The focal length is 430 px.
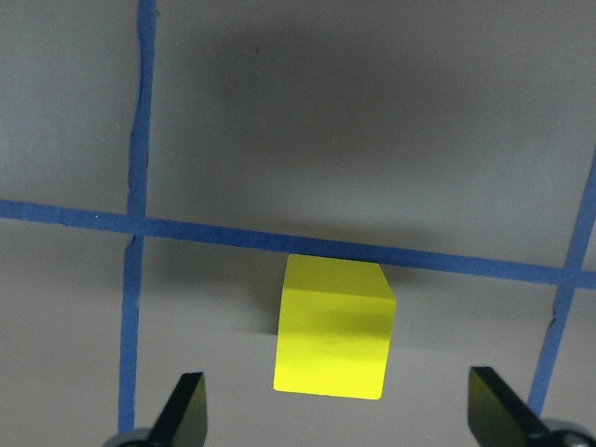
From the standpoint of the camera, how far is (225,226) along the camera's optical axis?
9.04 inches

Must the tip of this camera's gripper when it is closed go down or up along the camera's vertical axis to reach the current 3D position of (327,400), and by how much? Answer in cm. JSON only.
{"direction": "down", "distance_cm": 4.5}

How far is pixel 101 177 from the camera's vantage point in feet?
0.736

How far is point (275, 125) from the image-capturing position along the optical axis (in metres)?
0.218

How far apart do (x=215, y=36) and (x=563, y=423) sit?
28.9 centimetres

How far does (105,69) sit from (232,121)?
0.067 meters

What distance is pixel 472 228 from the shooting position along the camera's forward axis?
22.9cm

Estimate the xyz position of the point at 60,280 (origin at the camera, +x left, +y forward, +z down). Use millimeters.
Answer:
(131, 236, 30)

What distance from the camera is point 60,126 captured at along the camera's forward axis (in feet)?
0.718

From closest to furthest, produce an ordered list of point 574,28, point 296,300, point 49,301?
point 296,300 < point 574,28 < point 49,301

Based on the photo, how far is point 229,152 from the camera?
0.221 m

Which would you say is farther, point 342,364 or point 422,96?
point 422,96

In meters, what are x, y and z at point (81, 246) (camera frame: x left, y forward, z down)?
(0.118, 0.232, 0.011)

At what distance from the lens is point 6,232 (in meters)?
0.231

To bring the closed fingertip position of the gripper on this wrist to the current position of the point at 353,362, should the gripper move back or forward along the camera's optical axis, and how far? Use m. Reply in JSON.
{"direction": "forward", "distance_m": 0.030}

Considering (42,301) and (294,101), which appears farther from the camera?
(42,301)

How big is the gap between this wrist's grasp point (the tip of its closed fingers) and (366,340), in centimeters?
3.3

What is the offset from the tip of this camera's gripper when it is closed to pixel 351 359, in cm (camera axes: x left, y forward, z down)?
(-1.0, 2.9, 0.2)

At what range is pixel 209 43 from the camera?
21.0cm

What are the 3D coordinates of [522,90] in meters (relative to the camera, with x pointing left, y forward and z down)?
(-0.110, 0.213, -0.066)

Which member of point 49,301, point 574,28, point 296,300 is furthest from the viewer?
point 49,301

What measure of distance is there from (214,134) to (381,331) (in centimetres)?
12.5

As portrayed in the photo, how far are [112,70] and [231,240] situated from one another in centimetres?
10.3

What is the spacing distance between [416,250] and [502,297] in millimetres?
55

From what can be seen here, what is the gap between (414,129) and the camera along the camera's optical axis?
21.8cm

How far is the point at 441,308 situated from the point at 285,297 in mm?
101

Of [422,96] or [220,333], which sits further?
[220,333]
